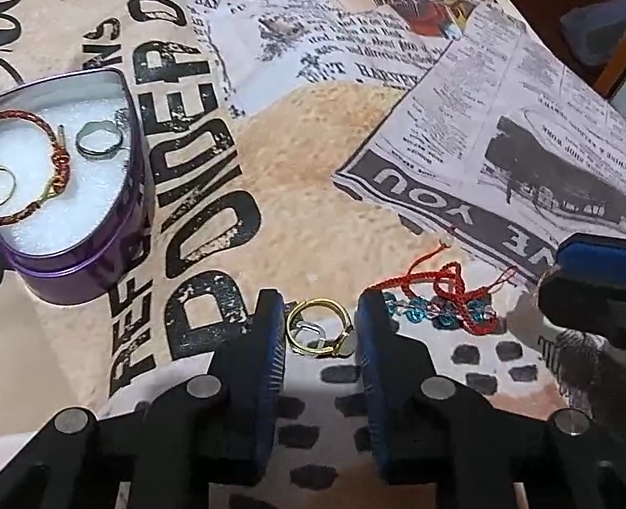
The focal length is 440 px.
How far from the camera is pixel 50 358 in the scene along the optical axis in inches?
5.47

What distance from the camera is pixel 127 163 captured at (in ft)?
0.499

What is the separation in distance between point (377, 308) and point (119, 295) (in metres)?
0.102

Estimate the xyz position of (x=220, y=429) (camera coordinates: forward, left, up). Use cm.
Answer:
(7.7, 1.7, -3.3)

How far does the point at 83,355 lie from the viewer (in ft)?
0.469

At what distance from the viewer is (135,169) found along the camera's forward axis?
15.8 cm

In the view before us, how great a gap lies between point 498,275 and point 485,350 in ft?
0.103

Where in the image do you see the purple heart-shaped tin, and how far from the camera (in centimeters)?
(108,226), 14.3 centimeters

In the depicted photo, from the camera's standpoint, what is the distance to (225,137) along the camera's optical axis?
19.6cm

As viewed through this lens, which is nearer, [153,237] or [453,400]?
[453,400]

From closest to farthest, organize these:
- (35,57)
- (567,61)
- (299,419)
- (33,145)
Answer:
(299,419)
(33,145)
(35,57)
(567,61)

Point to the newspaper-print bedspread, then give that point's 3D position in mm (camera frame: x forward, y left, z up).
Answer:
[538,133], at (250, -146, 74)

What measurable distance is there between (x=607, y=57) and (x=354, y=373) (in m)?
1.635

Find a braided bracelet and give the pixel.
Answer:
(36, 155)

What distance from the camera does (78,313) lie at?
0.500 ft

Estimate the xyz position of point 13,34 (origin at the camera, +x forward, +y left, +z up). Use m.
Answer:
(0.218, 0.205, 0.139)

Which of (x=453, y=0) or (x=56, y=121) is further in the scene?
(x=453, y=0)

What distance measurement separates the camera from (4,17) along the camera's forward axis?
8.65 inches

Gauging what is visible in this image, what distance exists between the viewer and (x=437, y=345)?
0.133 m

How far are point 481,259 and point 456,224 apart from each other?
18mm
